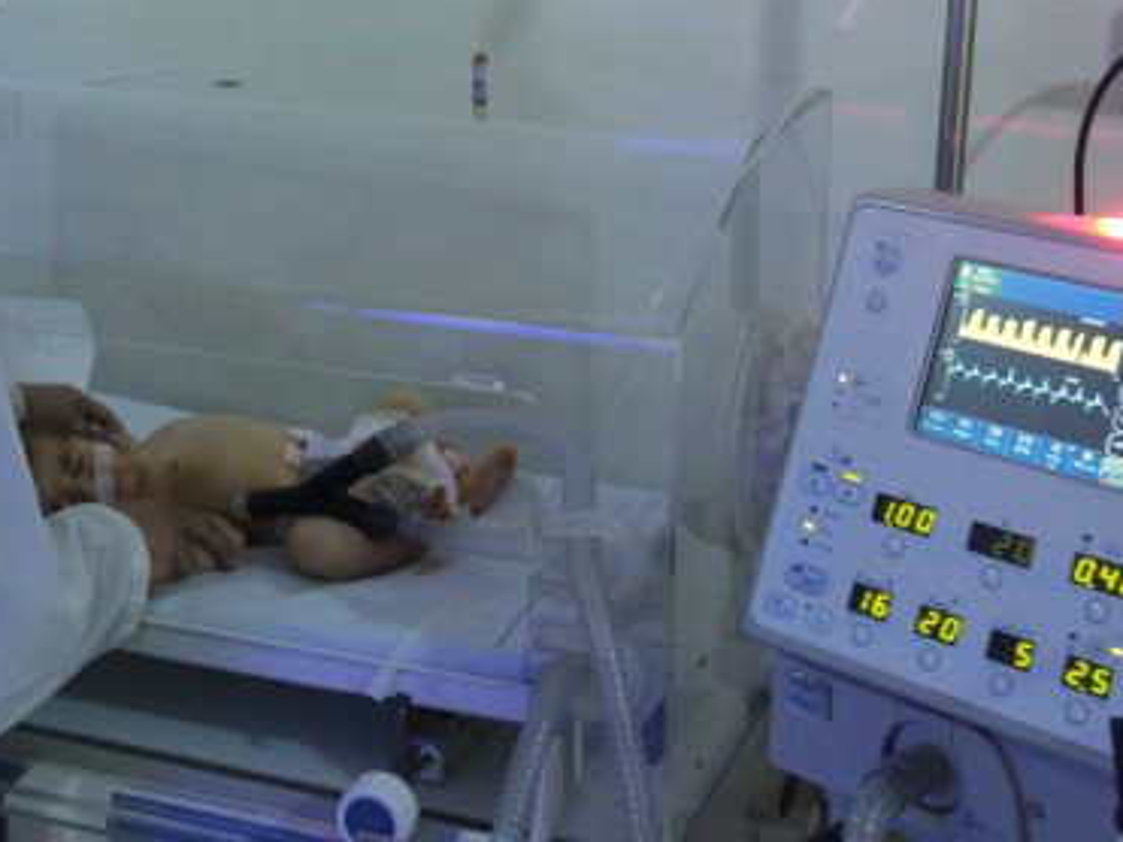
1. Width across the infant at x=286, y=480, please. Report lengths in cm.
10.8
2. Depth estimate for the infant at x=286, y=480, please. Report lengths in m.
2.459
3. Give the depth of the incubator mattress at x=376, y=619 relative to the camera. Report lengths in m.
2.262
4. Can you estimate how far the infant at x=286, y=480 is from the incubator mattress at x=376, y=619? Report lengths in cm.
23.1
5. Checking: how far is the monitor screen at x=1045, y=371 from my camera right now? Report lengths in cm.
189.0
